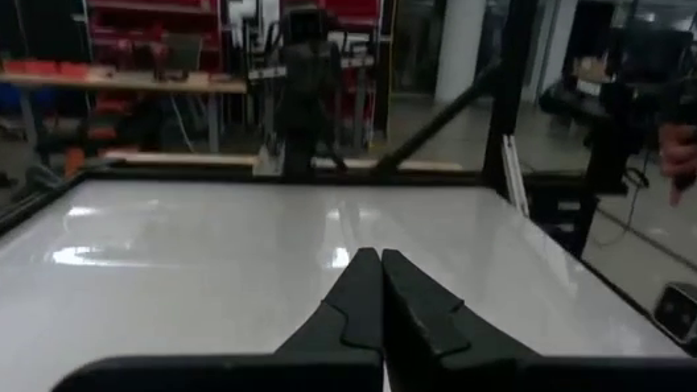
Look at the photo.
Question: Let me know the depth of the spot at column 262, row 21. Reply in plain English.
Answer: Its depth is about 2.38 m.

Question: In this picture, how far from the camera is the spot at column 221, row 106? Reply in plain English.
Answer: Somewhere near 3.22 m.

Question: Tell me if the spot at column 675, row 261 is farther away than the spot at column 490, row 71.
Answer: Yes

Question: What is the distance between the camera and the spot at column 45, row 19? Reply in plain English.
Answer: 3.18 m, roughly.

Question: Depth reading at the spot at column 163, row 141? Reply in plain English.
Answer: Estimated at 3.17 m.

